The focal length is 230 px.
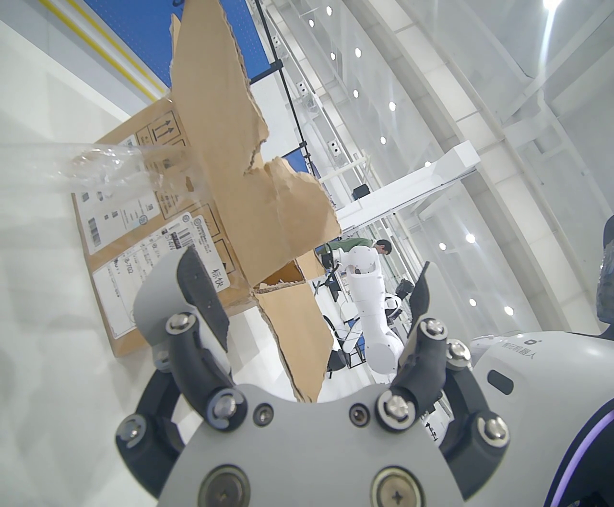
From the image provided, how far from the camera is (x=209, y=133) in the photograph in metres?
0.194

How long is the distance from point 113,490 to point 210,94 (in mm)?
337

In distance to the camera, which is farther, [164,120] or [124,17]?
[124,17]

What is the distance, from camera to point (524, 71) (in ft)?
10.741

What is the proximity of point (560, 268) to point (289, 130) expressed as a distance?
5288mm

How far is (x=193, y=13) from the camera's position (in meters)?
0.163

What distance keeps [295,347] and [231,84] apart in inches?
9.28

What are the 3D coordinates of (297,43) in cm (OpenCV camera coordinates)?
(-45.2, -629.3, 654.9)

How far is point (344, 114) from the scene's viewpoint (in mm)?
6821

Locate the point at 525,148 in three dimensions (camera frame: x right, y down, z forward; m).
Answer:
(3.882, -1.921, 3.885)

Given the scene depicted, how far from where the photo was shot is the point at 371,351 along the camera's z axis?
2.282 ft

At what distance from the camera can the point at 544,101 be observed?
10.792 feet

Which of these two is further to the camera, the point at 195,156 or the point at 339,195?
the point at 339,195

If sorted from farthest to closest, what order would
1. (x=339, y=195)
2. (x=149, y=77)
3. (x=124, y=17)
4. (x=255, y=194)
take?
(x=339, y=195), (x=149, y=77), (x=124, y=17), (x=255, y=194)

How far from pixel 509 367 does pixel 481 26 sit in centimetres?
570.0

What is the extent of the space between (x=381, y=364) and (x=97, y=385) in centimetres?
66.2

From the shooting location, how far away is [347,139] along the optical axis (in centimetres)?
690.3

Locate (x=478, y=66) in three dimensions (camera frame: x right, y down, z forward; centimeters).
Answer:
(303.9, -344.8, 388.1)

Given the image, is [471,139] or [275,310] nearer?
[275,310]

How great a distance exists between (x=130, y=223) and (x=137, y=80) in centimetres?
210.5

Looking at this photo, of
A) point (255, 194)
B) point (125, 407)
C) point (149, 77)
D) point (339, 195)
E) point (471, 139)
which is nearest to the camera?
point (255, 194)

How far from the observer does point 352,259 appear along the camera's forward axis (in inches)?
28.50

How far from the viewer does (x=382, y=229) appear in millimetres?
6941
